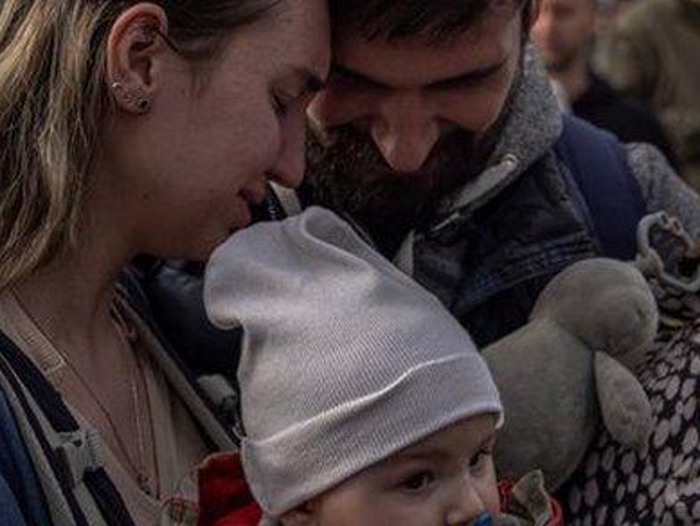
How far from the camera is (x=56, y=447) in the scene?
1.52m

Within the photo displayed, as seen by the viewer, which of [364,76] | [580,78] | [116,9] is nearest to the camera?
[116,9]

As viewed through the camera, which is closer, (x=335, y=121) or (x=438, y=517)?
(x=438, y=517)

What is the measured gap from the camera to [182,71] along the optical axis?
5.29ft

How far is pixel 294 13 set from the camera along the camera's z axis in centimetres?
169

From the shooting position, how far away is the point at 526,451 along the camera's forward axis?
176 cm

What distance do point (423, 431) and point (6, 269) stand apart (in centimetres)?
37

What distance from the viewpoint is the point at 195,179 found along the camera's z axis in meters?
1.64

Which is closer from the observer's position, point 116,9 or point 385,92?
point 116,9

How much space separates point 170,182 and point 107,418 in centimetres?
22

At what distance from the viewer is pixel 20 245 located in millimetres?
1595

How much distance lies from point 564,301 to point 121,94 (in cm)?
48

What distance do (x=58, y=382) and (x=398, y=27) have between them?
1.55 feet

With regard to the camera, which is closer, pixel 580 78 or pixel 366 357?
pixel 366 357

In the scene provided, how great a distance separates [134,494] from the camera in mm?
1641

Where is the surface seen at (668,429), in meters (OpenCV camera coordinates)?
(0.29, 0.15, 1.76)

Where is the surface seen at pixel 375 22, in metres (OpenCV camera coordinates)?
(0.02, -0.22, 1.80)

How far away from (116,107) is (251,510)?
1.20 ft

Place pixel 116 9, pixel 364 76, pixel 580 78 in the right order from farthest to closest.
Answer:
pixel 580 78, pixel 364 76, pixel 116 9

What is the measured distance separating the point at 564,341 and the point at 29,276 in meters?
0.49

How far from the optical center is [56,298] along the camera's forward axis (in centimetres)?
167

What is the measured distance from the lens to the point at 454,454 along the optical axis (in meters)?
1.63

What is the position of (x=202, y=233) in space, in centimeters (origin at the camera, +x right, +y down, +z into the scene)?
(-13, -3, 168)
